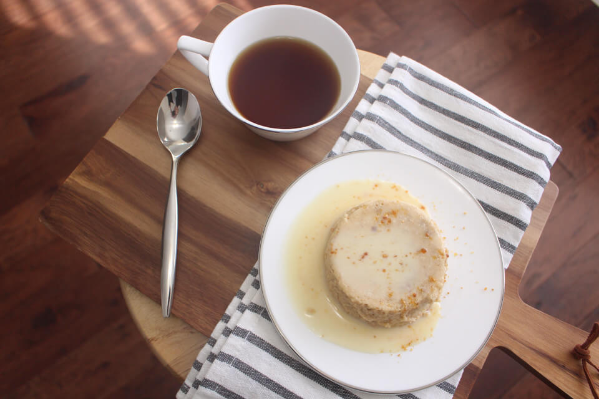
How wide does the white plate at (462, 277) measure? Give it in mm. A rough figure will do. Roughly 157 millimeters
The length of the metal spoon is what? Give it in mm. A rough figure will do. Roughly 163 millimeters
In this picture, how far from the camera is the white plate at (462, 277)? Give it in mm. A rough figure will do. Roughly 363 millimeters
